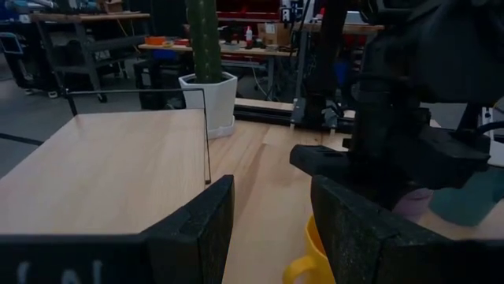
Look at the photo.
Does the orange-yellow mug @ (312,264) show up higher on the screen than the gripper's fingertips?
no
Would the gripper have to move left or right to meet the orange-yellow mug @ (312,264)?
right
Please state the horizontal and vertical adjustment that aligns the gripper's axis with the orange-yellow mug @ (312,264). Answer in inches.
right by 1.8 in and down by 5.4 in
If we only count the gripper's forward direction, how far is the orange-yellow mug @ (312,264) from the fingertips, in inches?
around 3.8 in
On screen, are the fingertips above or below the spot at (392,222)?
above
